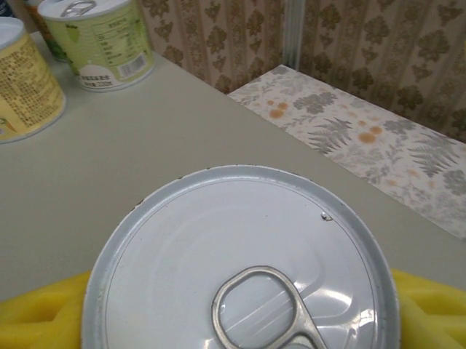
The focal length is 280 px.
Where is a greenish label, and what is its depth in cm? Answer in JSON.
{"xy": [105, 46], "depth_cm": 22.3}
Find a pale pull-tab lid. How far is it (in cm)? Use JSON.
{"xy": [301, 334], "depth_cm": 6.0}
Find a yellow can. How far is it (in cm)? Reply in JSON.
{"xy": [33, 99], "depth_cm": 20.6}
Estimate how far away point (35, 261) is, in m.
0.145
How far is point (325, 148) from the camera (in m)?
0.675
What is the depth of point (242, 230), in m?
0.077
